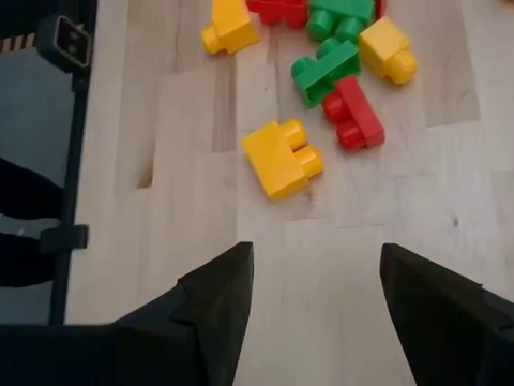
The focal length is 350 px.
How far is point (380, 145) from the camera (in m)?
0.328
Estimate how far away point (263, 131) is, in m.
0.321
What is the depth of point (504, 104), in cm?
31.4
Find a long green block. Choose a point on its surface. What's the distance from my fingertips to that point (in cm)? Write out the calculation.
Where the fingertips would meet: at (322, 254), depth ≈ 10.9 cm
Long green block: at (316, 75), depth ≈ 32.1 cm
Forward = object depth - fingertip depth = 32.1 - 10.9 = 21.2 cm
Right of the fingertips ≈ 1.5 cm
Down from the fingertips ≈ -13.0 cm
Distance = sqrt(forward^2 + right^2 + down^2) = sqrt(21.2^2 + 1.5^2 + (-13.0)^2) = 24.9 cm
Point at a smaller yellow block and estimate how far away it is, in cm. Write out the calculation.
Position in the image: (383, 41)
Opposite edges: (367, 29), (411, 78)
Size in the image = sqrt((411 - 367)^2 + (78 - 29)^2) = 66 px
Real size ≈ 6.2 cm
Distance from the camera = focal length * real size / size in the image = 350 * 6.2 / 66 = 32.9 cm
